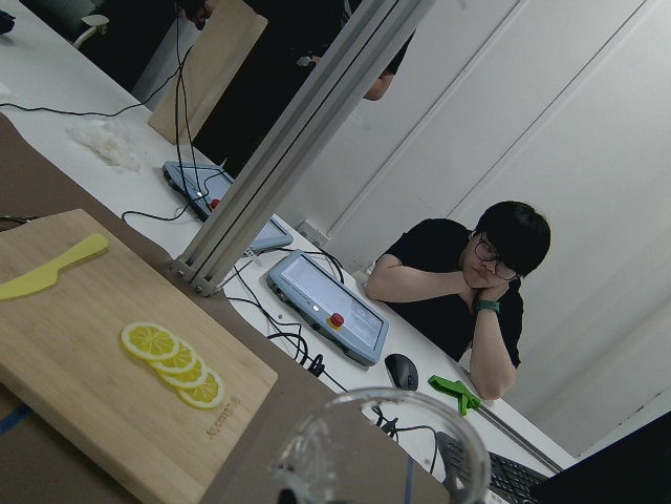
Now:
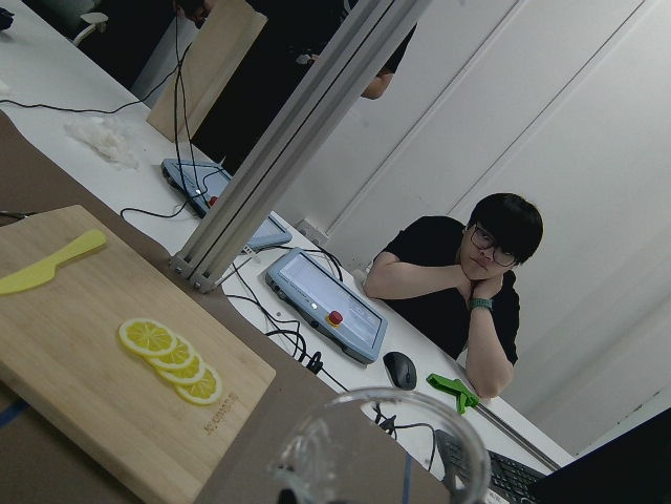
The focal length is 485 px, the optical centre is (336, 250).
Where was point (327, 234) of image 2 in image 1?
[328, 236]
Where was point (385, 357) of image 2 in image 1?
[386, 359]
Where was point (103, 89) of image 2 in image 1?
[104, 92]
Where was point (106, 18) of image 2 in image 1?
[107, 20]
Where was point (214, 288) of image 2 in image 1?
[216, 291]
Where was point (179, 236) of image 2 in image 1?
[181, 239]
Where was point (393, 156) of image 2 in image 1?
[394, 158]
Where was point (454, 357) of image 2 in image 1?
[456, 359]
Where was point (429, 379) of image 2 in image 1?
[430, 381]
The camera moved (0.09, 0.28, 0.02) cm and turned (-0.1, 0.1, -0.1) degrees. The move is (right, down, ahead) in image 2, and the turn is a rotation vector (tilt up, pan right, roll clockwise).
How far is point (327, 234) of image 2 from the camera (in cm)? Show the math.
In image 1: (328, 236)
Lens distortion: small
Corrected for the turn = (328, 236) rotated by (0.1, -0.1, 0.1) degrees = (327, 235)
Parallax in y = 235 - 234 = 1 px, too small to triangulate
Depth by eye: about 264.0 cm
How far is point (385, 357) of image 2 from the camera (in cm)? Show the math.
In image 1: (386, 359)
Lens distortion: small
Corrected for the turn = (386, 359) rotated by (0.1, -0.1, 0.1) degrees = (385, 358)
Parallax in y = 358 - 357 = 1 px, too small to triangulate
Depth by eye: about 110.0 cm
